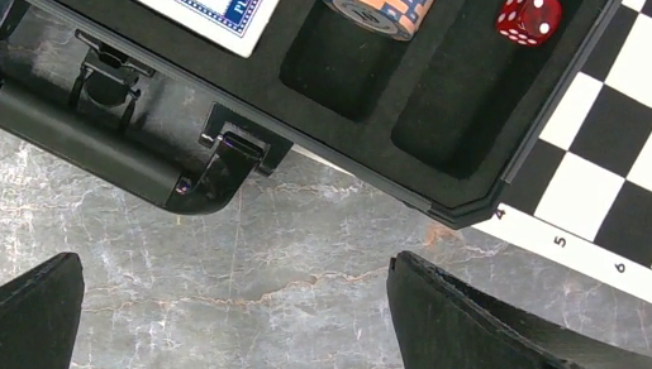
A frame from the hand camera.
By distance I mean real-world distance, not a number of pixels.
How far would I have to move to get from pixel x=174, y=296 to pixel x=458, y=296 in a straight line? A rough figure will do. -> 20cm
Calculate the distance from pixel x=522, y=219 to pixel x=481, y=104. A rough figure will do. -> 8cm
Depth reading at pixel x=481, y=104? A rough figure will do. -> 26cm
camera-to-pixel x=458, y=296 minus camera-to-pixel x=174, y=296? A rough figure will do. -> -16cm
